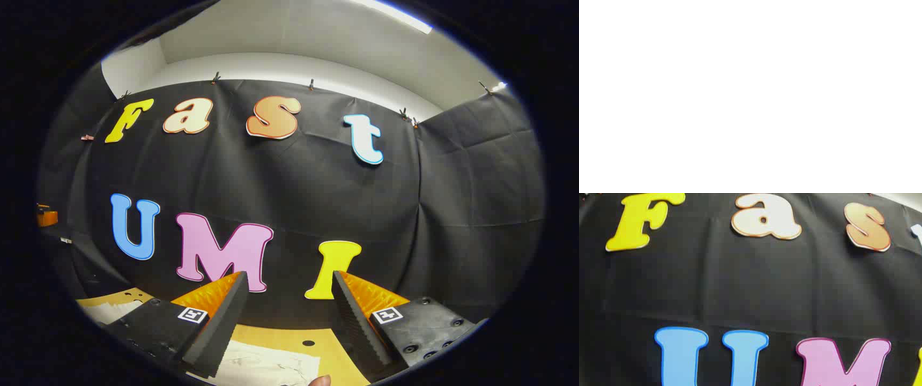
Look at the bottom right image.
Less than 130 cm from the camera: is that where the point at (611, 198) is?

Yes

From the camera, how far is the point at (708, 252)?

Approx. 59.4 cm

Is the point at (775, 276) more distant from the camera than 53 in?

No

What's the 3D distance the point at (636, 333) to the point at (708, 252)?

Approx. 34.8 cm

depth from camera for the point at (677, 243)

Approx. 60.5 cm

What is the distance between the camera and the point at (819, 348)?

Approx. 51.4 cm

